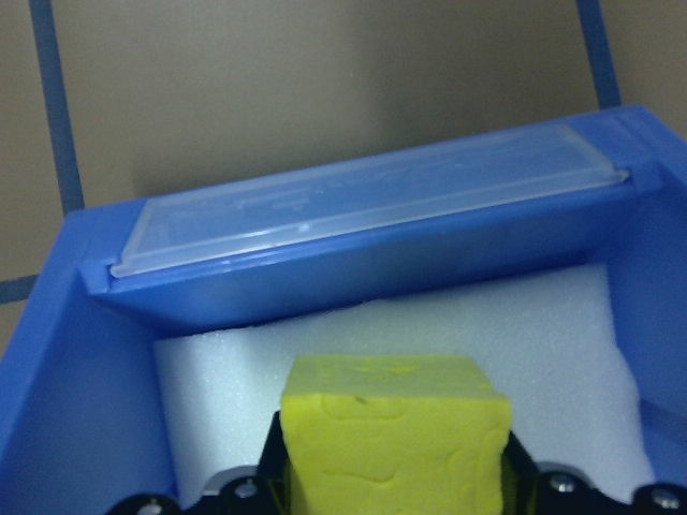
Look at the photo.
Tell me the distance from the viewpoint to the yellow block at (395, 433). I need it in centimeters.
12.7
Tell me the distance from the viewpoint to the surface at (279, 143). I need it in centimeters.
21.9
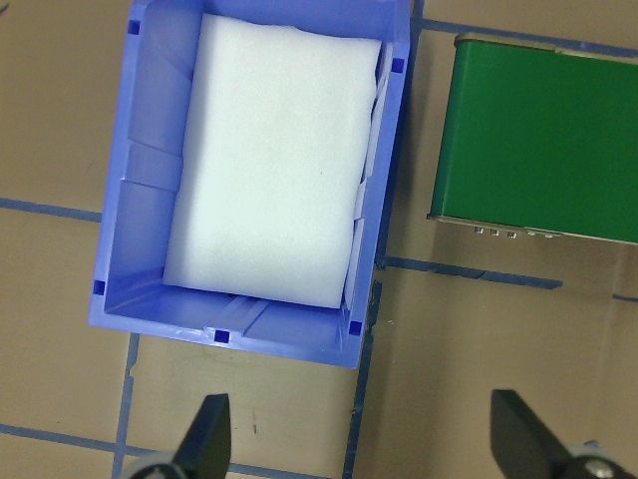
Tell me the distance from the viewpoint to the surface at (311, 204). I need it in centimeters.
43.6
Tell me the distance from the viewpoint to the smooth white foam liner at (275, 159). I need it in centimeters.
43.5
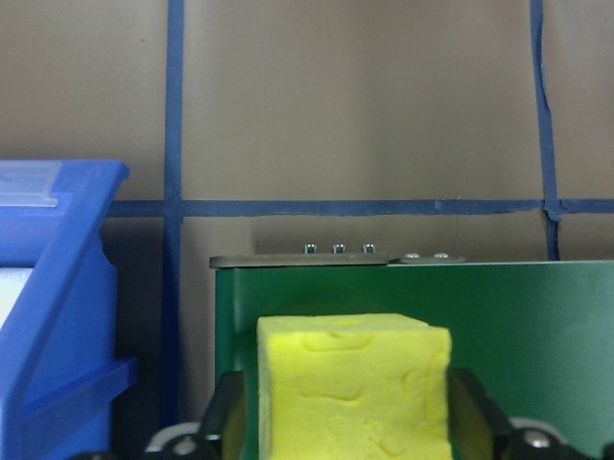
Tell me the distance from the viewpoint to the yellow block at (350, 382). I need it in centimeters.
14.2
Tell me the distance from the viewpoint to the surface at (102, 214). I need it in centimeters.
19.2
